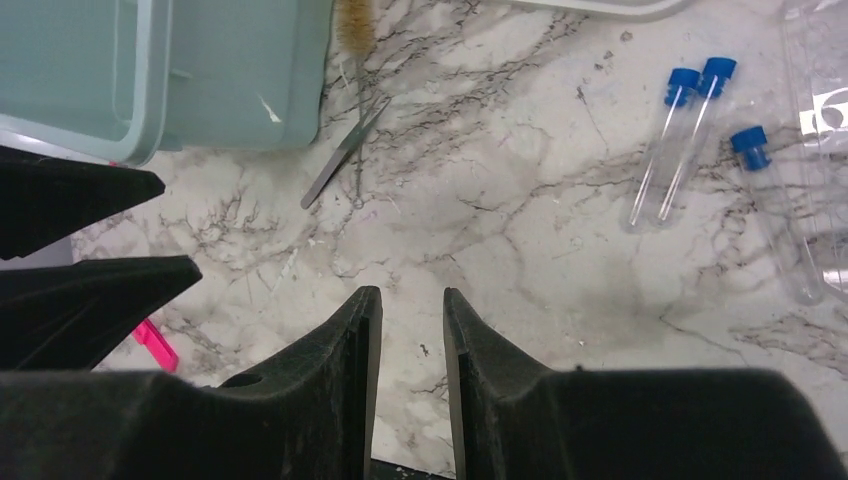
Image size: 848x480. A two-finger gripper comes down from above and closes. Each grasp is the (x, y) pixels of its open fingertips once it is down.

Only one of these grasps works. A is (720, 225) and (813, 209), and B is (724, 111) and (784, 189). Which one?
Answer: B

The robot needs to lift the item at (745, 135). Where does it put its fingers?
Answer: [[709, 165], [796, 137]]

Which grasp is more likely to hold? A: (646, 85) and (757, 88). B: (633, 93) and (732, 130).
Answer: A

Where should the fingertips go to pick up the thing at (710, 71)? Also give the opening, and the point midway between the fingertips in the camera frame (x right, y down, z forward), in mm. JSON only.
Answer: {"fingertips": [[628, 110], [784, 53]], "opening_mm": 67, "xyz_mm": [135, -78, 212]}

